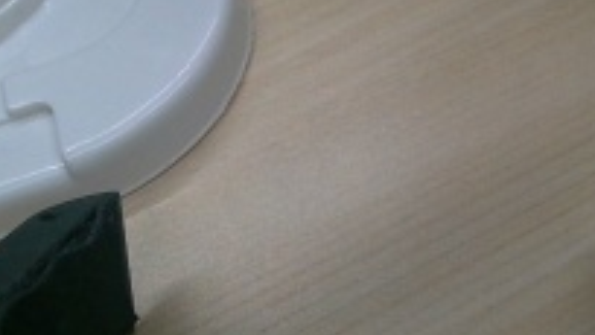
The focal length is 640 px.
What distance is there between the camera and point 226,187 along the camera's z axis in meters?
0.12

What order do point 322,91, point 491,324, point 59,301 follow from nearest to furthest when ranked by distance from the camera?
point 59,301
point 491,324
point 322,91

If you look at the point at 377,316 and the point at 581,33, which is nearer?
the point at 377,316

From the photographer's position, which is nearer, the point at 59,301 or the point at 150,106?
the point at 59,301

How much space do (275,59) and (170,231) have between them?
41 mm

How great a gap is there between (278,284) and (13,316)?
0.05 metres

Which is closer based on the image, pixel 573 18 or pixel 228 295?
pixel 228 295

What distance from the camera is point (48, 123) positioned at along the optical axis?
0.11 m

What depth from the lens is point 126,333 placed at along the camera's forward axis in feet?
0.33

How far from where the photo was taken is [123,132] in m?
0.11

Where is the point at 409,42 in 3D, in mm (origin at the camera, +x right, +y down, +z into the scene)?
(23, -25, 128)

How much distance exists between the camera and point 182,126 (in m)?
0.12

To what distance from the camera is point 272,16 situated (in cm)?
13.4

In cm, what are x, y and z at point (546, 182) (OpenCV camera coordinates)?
(4.5, 0.3, 11.1)

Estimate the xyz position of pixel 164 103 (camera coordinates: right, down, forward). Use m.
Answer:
(-0.022, -0.011, 0.111)

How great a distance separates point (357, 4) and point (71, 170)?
67 mm

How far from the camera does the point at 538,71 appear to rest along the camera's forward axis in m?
0.12

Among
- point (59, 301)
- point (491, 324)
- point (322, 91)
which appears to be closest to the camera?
point (59, 301)

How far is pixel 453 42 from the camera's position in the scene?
127 mm

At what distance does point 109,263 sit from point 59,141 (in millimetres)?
32

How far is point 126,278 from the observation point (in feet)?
0.30

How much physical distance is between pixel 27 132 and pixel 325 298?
0.189 feet

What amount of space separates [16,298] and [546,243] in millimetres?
81
